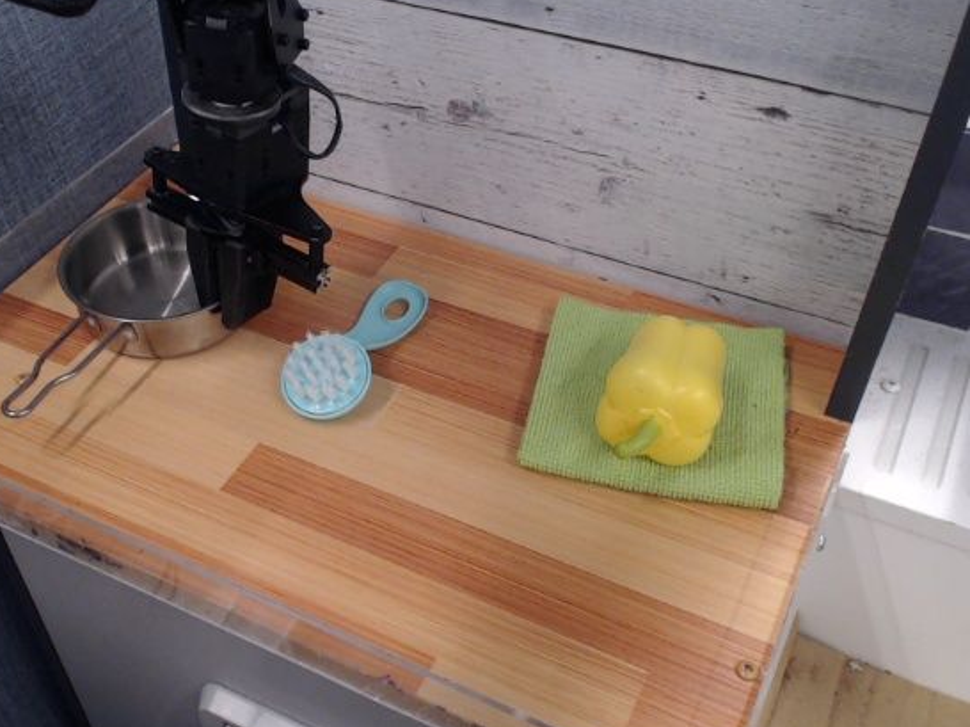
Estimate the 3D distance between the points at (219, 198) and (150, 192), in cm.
5.3
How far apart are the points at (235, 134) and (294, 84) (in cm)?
3.8
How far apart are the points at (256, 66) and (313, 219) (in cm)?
6.7
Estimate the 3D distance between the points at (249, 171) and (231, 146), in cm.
1.4
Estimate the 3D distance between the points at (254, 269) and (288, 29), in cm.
10.3
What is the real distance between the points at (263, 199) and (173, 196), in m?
0.054
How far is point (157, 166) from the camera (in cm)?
47.8
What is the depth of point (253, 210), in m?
0.455
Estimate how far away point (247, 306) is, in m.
0.485
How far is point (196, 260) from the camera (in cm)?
48.4
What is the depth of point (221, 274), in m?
0.496
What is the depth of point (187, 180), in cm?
46.9
